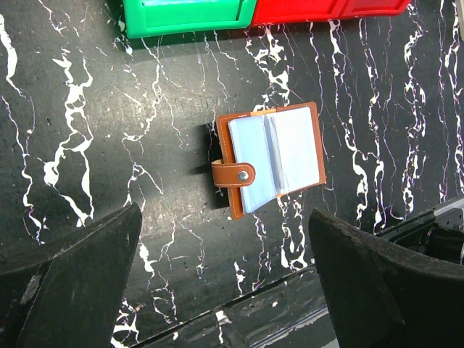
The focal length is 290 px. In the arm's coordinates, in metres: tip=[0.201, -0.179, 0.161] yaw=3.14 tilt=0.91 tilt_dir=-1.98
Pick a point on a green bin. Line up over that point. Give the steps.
Green bin: pixel (188, 14)
Going straight down, the gripper lands at: (157, 186)
Offset right in the picture ~ 0.018 m
Offset up in the picture ~ 0.151 m
Picture right, in the arm's axes = (cos(yaw), sin(yaw)) = (cos(3.14), sin(3.14)) = (-1.000, 0.002)
Picture up, in the arm's axes = (-sin(yaw), cos(yaw)) = (-0.002, -1.000)
Move = offset right * picture right + offset up * picture up = 0.018 * (-1.000, 0.002) + 0.151 * (-0.002, -1.000) = (-0.018, -0.151) m
New position = tip + move = (0.201, -0.179) + (-0.018, -0.151) = (0.183, -0.330) m
Length of the move = sqrt((-0.018)**2 + (-0.151)**2) = 0.152 m
Lined up already (within 0.02 m)? 0.152 >= 0.02, so no
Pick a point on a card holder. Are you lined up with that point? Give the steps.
Card holder: pixel (272, 156)
Going straight down, the gripper lands at: (157, 186)
Offset right in the picture ~ 0.124 m
Offset up in the picture ~ 0.030 m
Picture right, in the arm's axes = (cos(yaw), sin(yaw)) = (cos(3.14), sin(3.14)) = (-1.000, 0.002)
Picture up, in the arm's axes = (-sin(yaw), cos(yaw)) = (-0.002, -1.000)
Move = offset right * picture right + offset up * picture up = 0.124 * (-1.000, 0.002) + 0.030 * (-0.002, -1.000) = (-0.124, -0.030) m
New position = tip + move = (0.201, -0.179) + (-0.124, -0.030) = (0.077, -0.209) m
Length of the move = sqrt((-0.124)**2 + (-0.030)**2) = 0.128 m
Lined up (within 0.02 m)? 0.128 >= 0.02, so no
